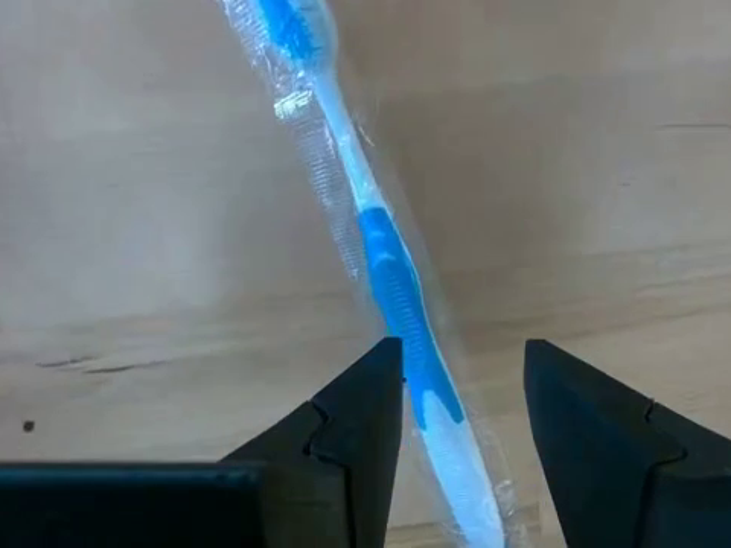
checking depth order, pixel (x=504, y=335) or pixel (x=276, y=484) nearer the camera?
pixel (x=276, y=484)

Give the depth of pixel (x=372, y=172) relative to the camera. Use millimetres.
126

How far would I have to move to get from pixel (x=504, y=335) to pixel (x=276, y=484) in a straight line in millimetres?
109

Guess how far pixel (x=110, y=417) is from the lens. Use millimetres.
143

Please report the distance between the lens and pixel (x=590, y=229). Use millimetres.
128

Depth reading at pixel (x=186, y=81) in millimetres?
123

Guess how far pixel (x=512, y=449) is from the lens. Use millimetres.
143

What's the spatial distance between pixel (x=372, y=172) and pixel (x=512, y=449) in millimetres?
90

